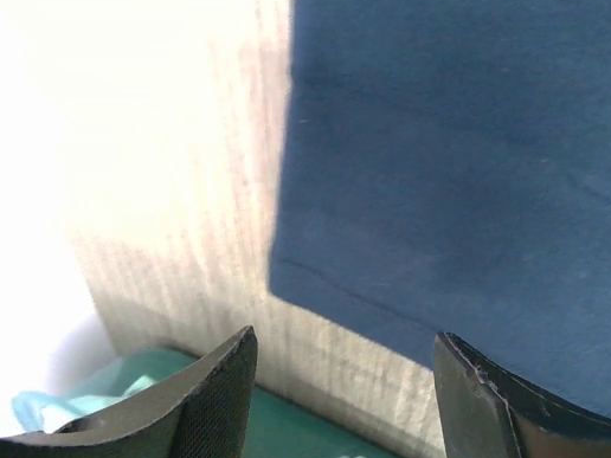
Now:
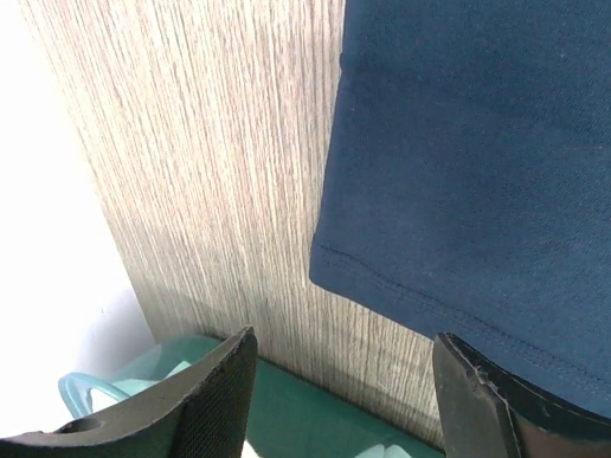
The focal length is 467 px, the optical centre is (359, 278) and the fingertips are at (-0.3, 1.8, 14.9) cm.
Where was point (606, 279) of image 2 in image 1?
[557, 290]
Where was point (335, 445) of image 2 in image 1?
out of view
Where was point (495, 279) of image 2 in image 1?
[451, 290]
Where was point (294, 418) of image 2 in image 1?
[257, 431]
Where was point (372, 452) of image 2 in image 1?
out of view
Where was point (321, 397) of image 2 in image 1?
[285, 408]
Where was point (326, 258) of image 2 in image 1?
[284, 270]
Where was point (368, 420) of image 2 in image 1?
[333, 431]
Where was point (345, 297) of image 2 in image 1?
[305, 308]
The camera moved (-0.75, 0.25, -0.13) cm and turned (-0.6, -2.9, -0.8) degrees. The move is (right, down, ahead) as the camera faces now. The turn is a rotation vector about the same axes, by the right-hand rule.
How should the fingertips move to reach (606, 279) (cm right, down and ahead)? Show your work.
In image 1: (557, 290)
Lens distortion: small
With the camera's turn undone = (557, 290) rotated by (0.6, 2.9, 0.8) degrees = (585, 288)
Parallax in x = 585 - 606 = -21 px
Pixels from centre = 585 - 359 = 226 px
Depth = (focal length * move right - pixels from centre * move ahead) / parallax = (467 * (-0.75) - 226 * (-0.13)) / (-21) = (-350.25 - (-29.38)) / (-21) = -320.87 / (-21) = 15.3 cm
Right of the camera = (x - centre x) * depth / focal length = (606 - 359) * 15.3 / 467 = 8.1 cm
Down from the camera = (y - centre y) * depth / focal length = (279 - 278) * 15.3 / 467 = 0.0 cm
Offset = (right, down, depth) - fingertips = (8.1, 0.0, 15.3) - (-0.3, 1.8, 14.9) = (8.4, -1.8, 0.4) cm
Between the fingers? no
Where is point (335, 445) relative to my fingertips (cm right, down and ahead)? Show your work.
In image 1: out of view, so can't triangulate
Depth by eye ~ 23.5 cm
Right of the camera = (x - centre x) * depth / focal length = (335 - 359) * 23.5 / 467 = -1.2 cm
Down from the camera = (y - centre y) * depth / focal length = (445 - 278) * 23.5 / 467 = 8.4 cm
Offset = (right, down, depth) - fingertips = (-1.2, 8.4, 23.5) - (-0.3, 1.8, 14.9) = (-0.9, 6.6, 8.6) cm
Between the fingers? no
